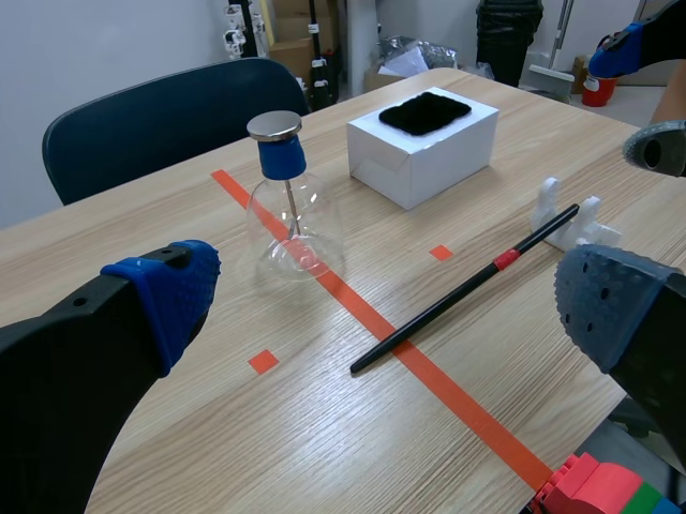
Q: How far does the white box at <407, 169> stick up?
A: 79 mm.
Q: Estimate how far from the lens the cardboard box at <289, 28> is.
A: 2267 mm.
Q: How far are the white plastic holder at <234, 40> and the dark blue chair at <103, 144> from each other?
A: 1349 mm.
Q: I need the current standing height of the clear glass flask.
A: 154 mm.
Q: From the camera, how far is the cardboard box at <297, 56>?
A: 2228 mm.
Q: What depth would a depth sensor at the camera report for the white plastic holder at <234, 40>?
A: 1737 mm.
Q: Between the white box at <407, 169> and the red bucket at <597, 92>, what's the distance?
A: 2344 mm.
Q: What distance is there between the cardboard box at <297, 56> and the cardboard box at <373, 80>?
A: 426 mm.
